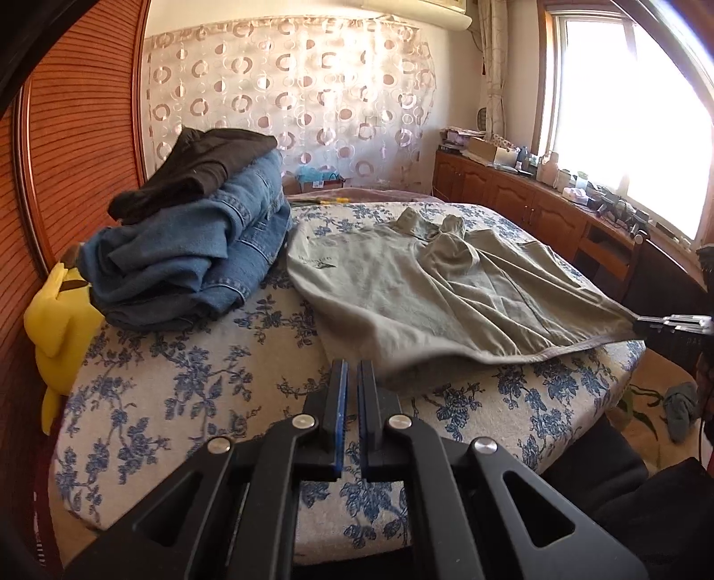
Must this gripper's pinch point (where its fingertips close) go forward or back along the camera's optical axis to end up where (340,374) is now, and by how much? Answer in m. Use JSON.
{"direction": "back", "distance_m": 0.024}

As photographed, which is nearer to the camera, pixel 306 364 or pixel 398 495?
pixel 398 495

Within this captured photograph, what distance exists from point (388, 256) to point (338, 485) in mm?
248

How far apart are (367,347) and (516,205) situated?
168.1cm

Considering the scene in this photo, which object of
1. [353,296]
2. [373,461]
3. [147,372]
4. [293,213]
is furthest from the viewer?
[293,213]

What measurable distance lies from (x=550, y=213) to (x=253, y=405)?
5.287 ft

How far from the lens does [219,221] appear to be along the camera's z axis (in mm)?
192

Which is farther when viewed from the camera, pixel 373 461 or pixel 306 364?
pixel 306 364

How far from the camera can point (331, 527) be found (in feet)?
0.351

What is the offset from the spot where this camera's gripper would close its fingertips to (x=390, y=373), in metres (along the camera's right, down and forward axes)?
(0.022, 0.014, 0.040)

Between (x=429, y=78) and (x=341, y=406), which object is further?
(x=429, y=78)

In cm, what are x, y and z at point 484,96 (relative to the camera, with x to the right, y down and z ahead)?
(110.5, -171.6, 169.6)

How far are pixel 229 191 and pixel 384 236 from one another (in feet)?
0.731

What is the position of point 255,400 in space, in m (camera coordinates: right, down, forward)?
(-0.069, 0.072, 0.170)

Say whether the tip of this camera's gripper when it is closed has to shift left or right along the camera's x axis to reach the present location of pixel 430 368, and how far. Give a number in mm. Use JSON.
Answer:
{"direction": "right", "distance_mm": 52}

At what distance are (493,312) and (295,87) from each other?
6.860 ft

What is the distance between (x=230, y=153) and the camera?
21.8 cm

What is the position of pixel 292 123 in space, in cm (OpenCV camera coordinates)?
(-46.4, -128.3, 170.5)

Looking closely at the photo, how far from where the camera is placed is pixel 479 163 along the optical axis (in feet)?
5.392

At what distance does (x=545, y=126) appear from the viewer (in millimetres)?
1362

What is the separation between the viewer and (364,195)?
1.400m

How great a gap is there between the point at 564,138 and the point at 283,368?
2.311 metres

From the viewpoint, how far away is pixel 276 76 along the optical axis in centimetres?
143.6

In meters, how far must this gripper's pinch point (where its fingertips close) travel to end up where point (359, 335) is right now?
0.070

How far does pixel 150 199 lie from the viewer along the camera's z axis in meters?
0.176

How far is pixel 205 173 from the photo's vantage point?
0.180m

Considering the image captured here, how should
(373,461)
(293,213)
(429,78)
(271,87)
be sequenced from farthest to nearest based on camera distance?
1. (429,78)
2. (271,87)
3. (293,213)
4. (373,461)
